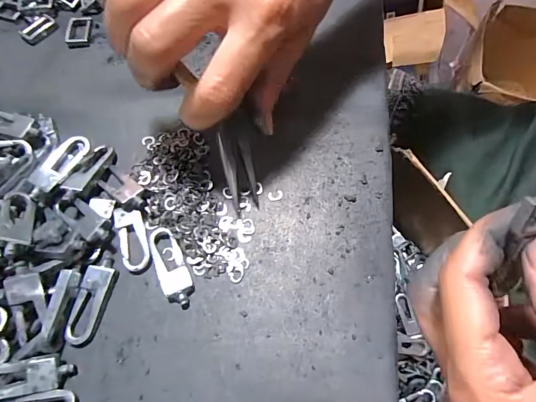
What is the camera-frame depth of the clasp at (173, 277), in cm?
19.2
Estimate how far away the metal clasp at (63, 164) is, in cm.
20.8
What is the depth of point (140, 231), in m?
0.20
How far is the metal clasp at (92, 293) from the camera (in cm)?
18.6
